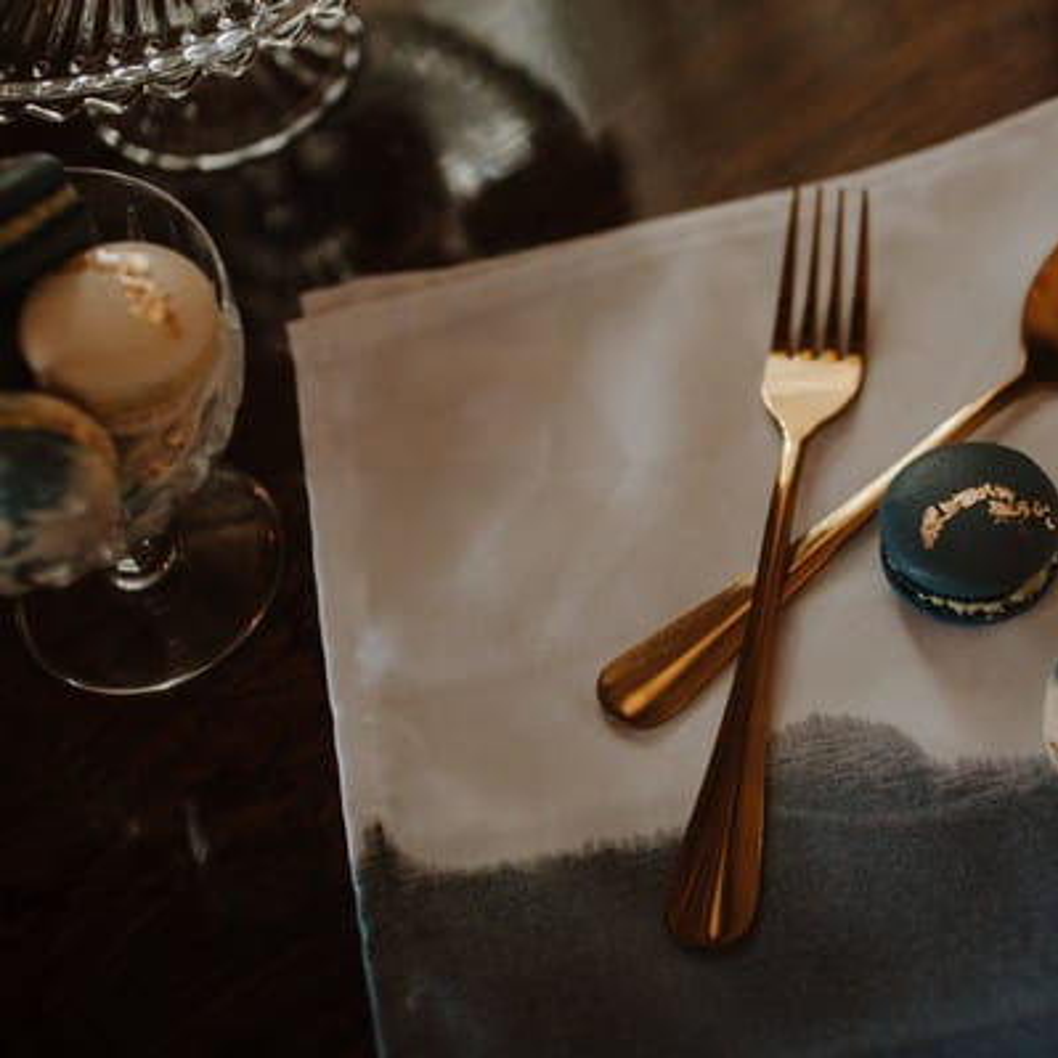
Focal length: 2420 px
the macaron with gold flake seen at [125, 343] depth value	52.8 cm
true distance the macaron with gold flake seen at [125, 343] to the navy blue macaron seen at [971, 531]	19.8 cm
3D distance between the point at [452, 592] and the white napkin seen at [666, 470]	6.3 cm
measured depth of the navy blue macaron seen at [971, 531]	57.3 cm
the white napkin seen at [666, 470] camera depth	61.9 cm
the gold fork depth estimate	58.1 cm
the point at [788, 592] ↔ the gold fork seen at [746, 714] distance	3.6 cm
